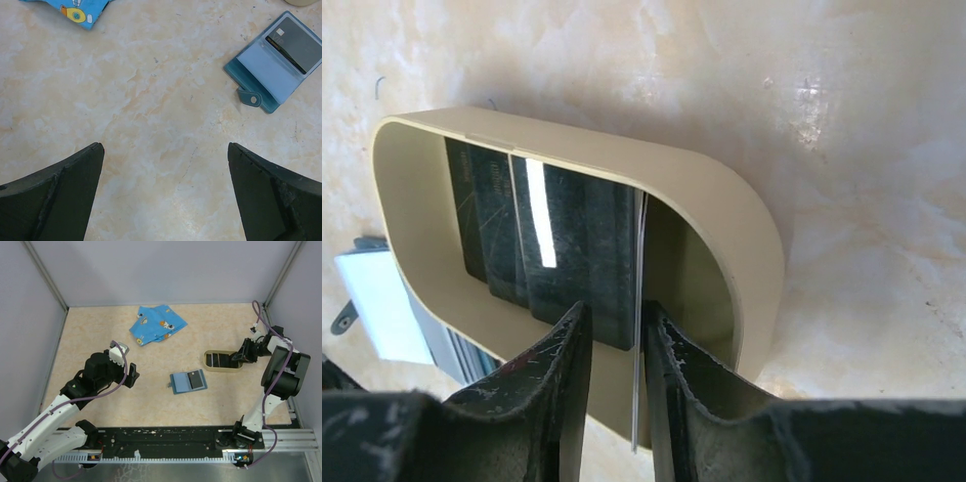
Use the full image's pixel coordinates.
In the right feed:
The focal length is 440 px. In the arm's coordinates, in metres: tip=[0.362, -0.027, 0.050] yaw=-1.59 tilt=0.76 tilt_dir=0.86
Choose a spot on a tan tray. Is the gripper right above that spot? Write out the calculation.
Tan tray: pixel (747, 236)
Going straight down, the gripper lands at: (664, 277)
Offset right in the image ≈ 0.038 m
Offset up in the image ≈ 0.034 m
Image right, in the arm's axes = (cos(yaw), sin(yaw)) = (cos(-1.59), sin(-1.59)) = (-0.019, -1.000)
Image up, in the arm's axes = (-sin(yaw), cos(yaw)) = (1.000, -0.019)
Move = offset right * image right + offset up * image up = 0.038 * (-0.019, -1.000) + 0.034 * (1.000, -0.019) = (0.033, -0.039) m
New position = tip + move = (0.362, -0.027) + (0.033, -0.039) = (0.395, -0.066) m
Length of the move = sqrt(0.033^2 + (-0.039)^2) = 0.051 m
Lined up (within 0.02 m)? 0.051 >= 0.02, so no
